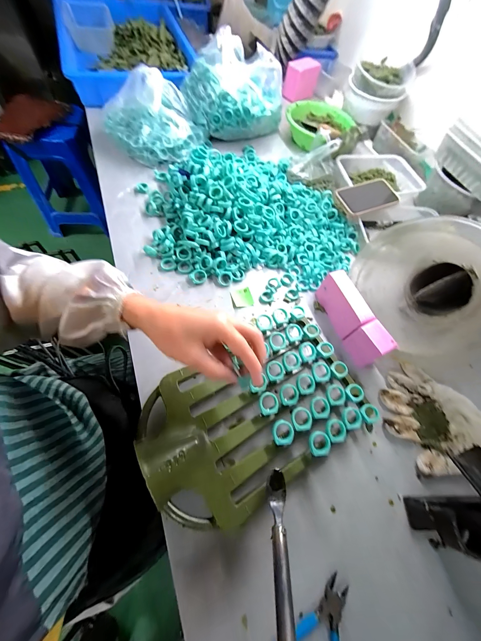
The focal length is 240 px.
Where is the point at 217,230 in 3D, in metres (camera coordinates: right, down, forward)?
(-0.045, -0.174, 0.471)

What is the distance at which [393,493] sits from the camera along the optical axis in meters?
0.354

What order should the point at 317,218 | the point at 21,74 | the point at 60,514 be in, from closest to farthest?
the point at 60,514
the point at 317,218
the point at 21,74

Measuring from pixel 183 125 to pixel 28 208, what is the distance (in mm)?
1618

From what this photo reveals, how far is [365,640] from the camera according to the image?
0.282 m

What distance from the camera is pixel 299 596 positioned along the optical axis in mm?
289

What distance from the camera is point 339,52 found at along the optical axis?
96.5cm

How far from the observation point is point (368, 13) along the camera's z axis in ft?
2.781

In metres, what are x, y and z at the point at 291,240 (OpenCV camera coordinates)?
(0.110, -0.171, 0.519)

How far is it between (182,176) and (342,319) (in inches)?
17.13

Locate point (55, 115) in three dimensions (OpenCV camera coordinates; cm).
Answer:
(-84.4, -93.7, 110.8)

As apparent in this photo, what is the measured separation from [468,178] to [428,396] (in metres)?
0.511

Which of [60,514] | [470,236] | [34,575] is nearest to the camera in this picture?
[34,575]

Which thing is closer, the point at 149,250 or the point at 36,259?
the point at 36,259

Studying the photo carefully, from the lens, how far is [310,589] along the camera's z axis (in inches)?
11.45

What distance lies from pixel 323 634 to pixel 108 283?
46.4 cm

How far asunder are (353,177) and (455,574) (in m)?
0.816

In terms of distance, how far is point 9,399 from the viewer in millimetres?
266

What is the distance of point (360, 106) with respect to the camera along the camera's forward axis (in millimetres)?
711

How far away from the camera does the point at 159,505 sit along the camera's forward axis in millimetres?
275

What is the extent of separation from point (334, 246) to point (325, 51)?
3.093ft

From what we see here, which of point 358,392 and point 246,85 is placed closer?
point 358,392
